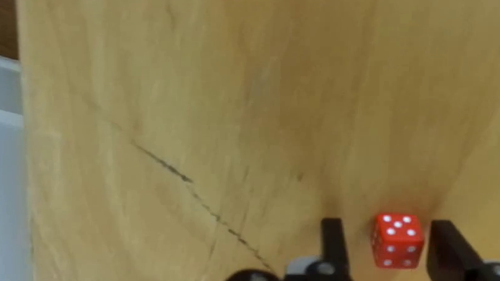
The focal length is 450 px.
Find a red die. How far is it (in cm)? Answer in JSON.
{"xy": [398, 241], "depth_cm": 16.3}
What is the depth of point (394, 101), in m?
0.146
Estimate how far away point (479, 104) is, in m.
0.148
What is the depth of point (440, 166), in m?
0.162
